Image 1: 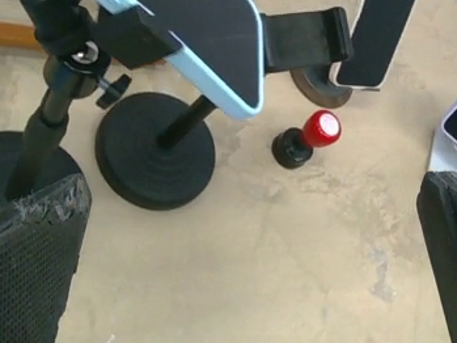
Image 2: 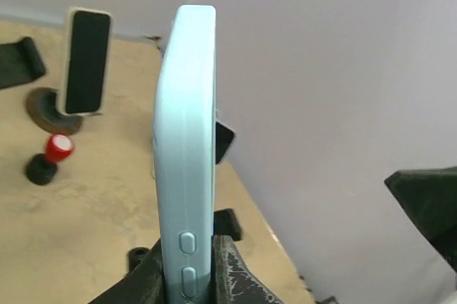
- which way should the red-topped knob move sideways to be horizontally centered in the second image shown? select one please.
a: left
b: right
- b: right
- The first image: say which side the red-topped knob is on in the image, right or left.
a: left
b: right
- b: right
